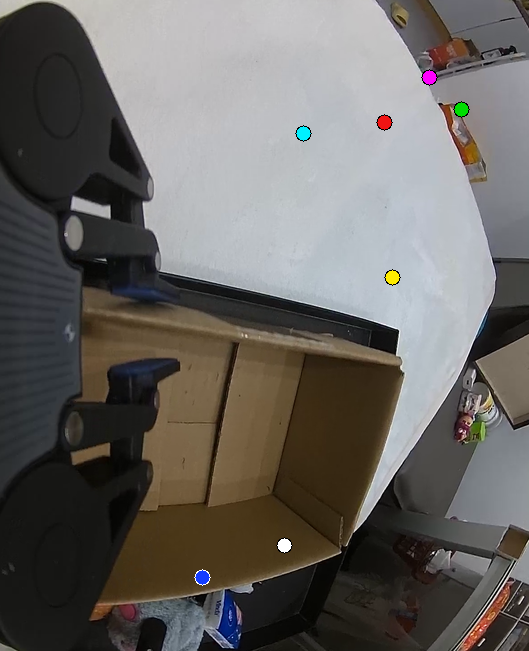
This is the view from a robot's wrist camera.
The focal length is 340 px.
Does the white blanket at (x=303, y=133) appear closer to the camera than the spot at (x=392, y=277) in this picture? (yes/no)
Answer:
yes
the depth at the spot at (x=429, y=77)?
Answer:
102.2 cm
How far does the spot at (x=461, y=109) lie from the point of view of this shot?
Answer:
99.8 cm
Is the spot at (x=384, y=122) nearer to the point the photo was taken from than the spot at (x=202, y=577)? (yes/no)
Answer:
no
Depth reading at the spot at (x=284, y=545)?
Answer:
20.5 cm
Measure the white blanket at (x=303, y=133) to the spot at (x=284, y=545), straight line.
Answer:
34.7 cm
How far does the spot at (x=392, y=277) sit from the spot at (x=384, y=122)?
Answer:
20.2 cm
